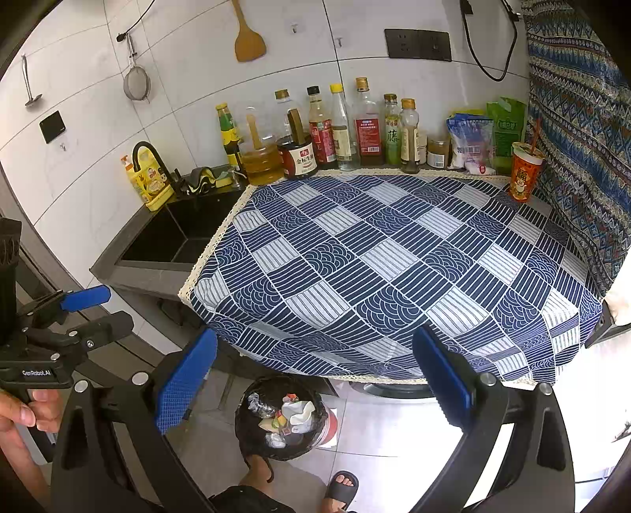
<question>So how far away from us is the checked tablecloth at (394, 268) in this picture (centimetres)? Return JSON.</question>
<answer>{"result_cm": 37.8}</answer>
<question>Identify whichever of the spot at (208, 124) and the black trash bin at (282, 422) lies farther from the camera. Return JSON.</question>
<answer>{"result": "spot at (208, 124)"}</answer>
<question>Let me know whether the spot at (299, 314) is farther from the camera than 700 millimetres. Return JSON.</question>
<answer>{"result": false}</answer>
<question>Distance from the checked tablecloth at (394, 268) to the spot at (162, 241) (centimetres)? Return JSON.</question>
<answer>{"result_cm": 83.3}</answer>
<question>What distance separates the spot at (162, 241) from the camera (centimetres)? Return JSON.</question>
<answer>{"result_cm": 80.1}</answer>
